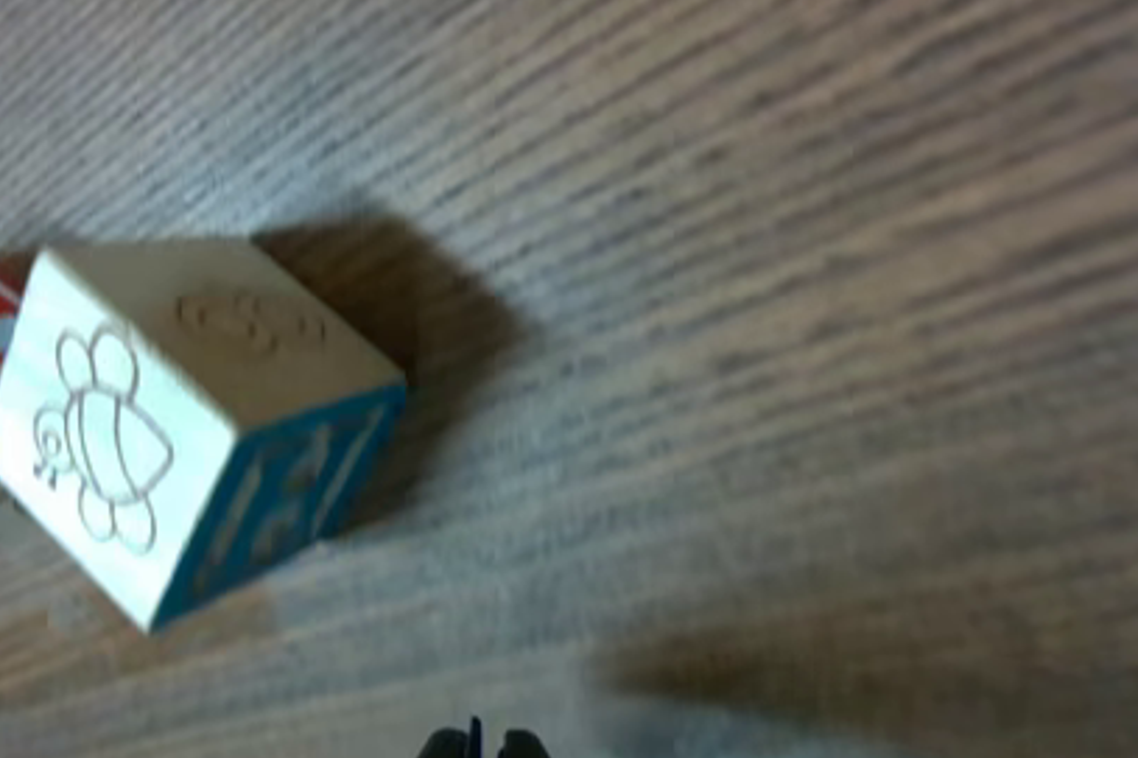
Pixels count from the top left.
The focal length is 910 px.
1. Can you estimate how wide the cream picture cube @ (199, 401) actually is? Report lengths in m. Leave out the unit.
0.043
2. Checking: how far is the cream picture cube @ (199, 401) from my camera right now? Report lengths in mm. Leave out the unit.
85
